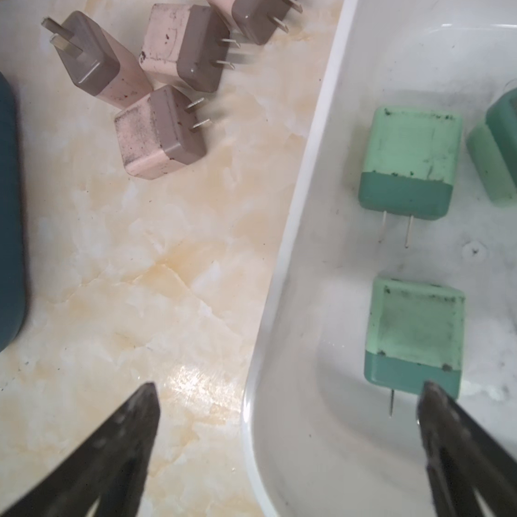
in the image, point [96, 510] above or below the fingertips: below
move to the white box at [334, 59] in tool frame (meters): 0.016 right, 0.091 up, 0.074 forward
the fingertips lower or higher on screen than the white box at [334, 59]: lower
